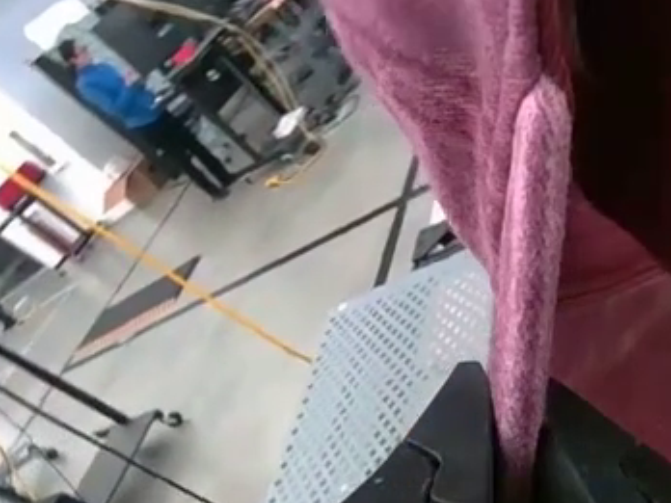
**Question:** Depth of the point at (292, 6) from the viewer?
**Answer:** about 479.3 centimeters

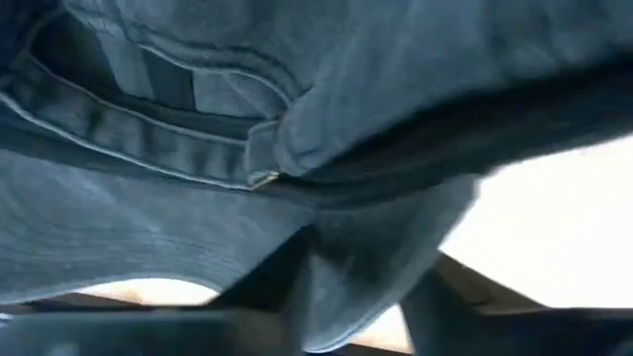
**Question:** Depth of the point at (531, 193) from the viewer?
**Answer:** about 11.9 centimeters

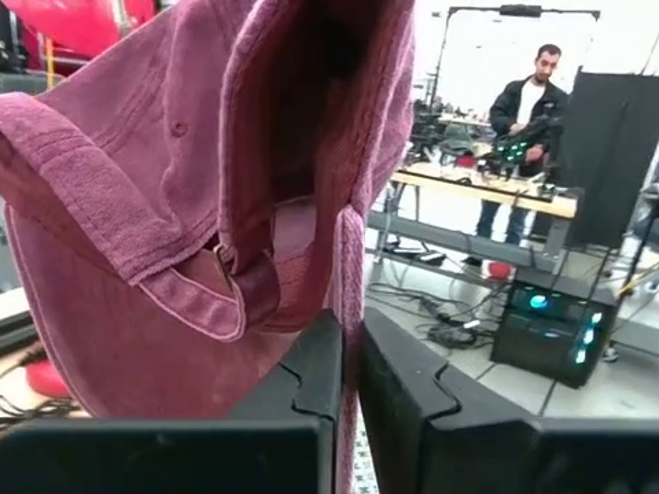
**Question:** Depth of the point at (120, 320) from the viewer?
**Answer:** about 16.4 centimeters

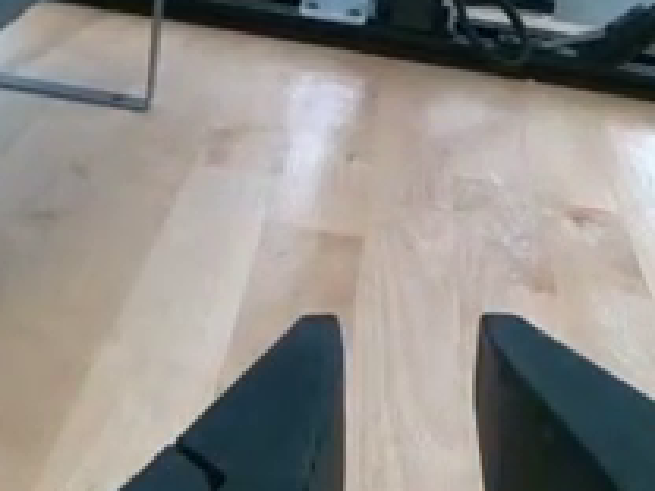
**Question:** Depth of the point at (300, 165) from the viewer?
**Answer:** about 56.9 centimeters

